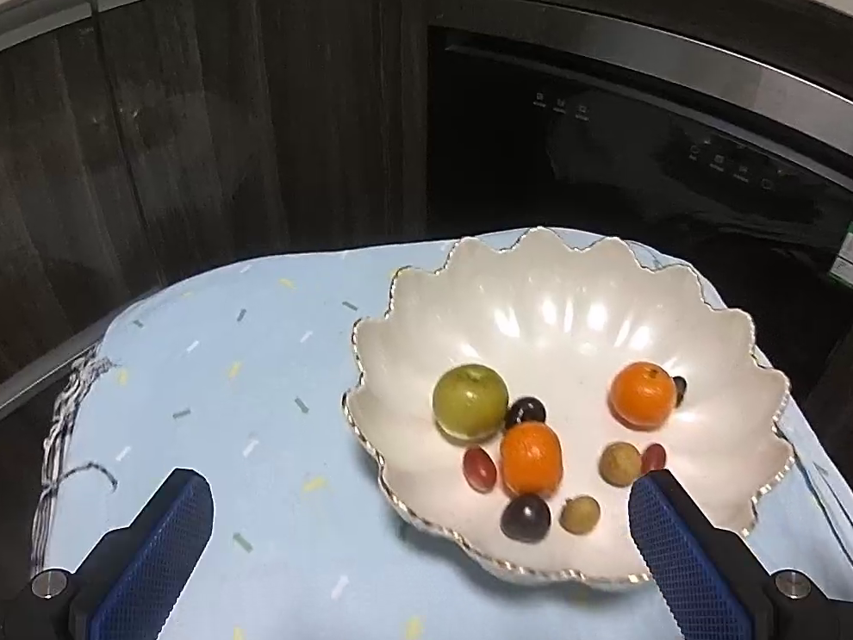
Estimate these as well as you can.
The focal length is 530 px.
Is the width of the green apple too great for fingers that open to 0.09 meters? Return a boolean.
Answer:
False
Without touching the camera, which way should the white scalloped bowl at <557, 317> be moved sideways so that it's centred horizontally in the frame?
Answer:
left
